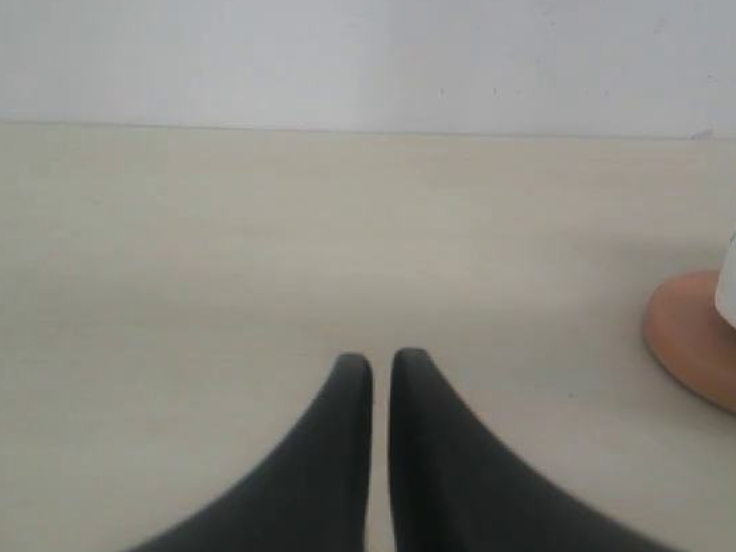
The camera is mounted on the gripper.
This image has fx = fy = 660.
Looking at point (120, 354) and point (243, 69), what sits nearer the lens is point (120, 354).
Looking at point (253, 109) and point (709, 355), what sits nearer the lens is point (709, 355).
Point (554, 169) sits 60.3cm from the camera.
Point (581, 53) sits 61.5cm from the camera.
